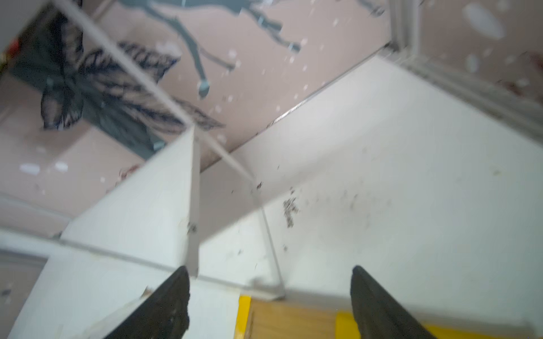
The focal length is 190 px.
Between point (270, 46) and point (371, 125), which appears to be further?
point (270, 46)

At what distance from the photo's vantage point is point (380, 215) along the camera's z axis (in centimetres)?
24.4

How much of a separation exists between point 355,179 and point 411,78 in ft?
0.661

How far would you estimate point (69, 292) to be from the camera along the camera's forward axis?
209 millimetres

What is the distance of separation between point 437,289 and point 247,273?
232mm

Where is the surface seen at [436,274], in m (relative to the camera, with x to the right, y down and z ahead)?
(0.167, 0.102, 0.191)

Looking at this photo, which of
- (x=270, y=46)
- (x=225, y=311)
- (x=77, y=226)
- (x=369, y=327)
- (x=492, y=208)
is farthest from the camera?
(x=270, y=46)

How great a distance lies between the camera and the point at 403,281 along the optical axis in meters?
0.201

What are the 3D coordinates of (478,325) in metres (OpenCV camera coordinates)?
(0.178, 0.127, 0.163)

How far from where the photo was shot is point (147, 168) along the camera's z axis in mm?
279

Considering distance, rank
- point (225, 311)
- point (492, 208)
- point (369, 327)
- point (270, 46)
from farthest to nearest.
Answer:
point (270, 46), point (225, 311), point (492, 208), point (369, 327)

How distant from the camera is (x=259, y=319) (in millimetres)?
228

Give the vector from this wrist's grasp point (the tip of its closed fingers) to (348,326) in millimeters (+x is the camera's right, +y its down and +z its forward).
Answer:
(77, 96, 92)

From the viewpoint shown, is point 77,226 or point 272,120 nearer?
point 77,226

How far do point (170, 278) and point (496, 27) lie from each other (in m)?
0.443

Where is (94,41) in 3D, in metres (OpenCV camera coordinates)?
(-0.308, -0.206, 0.333)

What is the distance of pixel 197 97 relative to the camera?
1.415ft

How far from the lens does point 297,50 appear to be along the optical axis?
0.402m

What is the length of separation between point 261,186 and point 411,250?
0.242 metres

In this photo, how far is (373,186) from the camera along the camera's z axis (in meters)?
0.267

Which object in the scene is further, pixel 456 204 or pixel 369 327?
pixel 456 204

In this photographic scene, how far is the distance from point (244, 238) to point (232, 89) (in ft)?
0.987

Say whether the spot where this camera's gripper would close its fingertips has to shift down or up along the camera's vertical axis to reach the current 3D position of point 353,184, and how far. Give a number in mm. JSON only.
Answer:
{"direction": "up", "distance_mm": 25}

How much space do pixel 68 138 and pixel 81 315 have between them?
422 millimetres

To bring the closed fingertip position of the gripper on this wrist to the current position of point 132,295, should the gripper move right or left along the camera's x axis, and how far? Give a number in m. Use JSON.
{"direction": "left", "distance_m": 0.113}

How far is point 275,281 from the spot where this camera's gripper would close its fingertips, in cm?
20.0

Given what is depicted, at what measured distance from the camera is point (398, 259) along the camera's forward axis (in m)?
0.212
